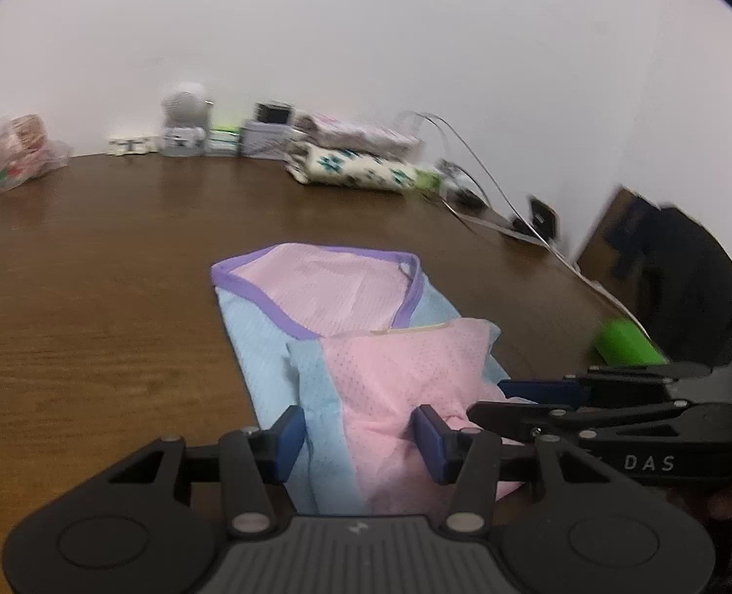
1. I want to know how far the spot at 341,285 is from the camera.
around 10.5 inches
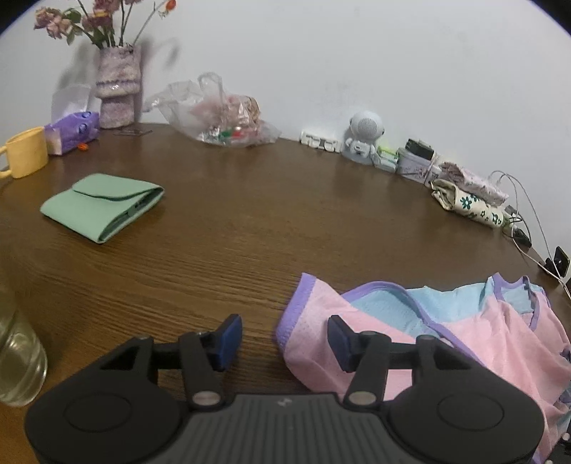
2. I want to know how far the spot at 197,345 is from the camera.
around 3.5 inches
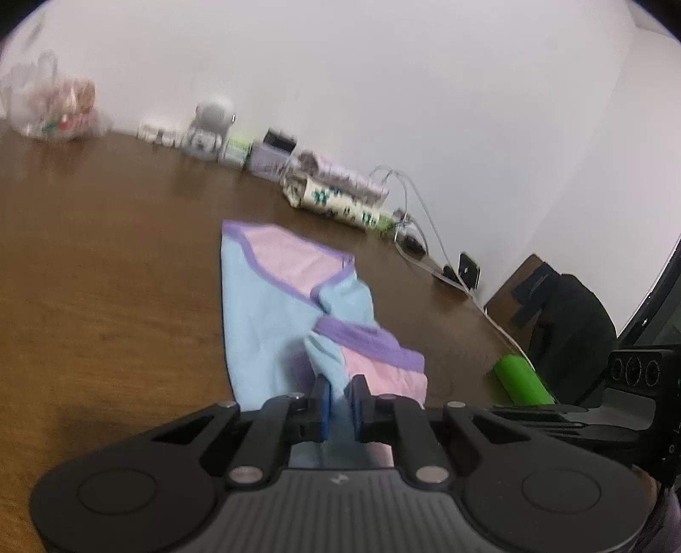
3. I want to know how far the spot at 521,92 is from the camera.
around 28.0 inches
